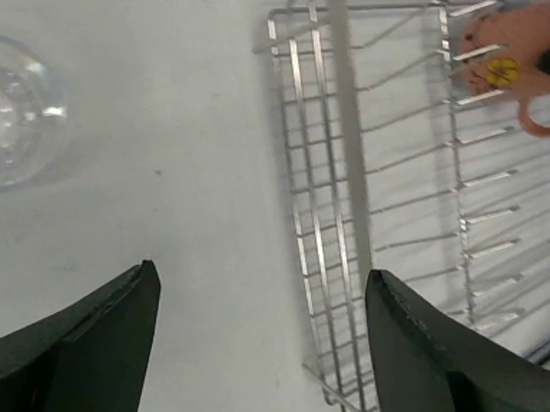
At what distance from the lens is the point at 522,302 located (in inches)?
23.26

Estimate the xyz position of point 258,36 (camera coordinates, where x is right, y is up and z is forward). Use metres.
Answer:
(-0.011, 0.115, 0.380)

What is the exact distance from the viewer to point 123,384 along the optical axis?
0.394 feet

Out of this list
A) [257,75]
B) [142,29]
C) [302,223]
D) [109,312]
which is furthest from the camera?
[302,223]

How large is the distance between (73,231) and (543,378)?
0.929ft

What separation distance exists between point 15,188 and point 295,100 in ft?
0.641

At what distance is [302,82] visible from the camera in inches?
15.94

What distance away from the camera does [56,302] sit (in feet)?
1.032

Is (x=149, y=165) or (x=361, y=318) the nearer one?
(x=149, y=165)

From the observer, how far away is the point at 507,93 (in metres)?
0.446

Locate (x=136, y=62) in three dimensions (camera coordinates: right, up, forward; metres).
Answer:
(-0.081, 0.085, 0.332)

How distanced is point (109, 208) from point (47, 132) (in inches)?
2.13

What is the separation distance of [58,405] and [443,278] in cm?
46.5

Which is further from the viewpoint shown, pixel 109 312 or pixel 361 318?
pixel 361 318

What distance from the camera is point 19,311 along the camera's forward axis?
0.995ft

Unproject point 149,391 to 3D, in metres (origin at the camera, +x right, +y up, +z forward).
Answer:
(-0.079, -0.116, 0.350)

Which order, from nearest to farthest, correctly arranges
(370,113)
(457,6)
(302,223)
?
(302,223) → (370,113) → (457,6)

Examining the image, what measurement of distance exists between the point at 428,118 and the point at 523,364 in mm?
423

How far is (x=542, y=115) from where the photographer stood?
0.590 m

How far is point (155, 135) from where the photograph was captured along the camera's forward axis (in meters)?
0.342

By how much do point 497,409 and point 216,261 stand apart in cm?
31.8

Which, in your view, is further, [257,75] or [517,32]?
[517,32]

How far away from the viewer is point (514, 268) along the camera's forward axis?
579mm
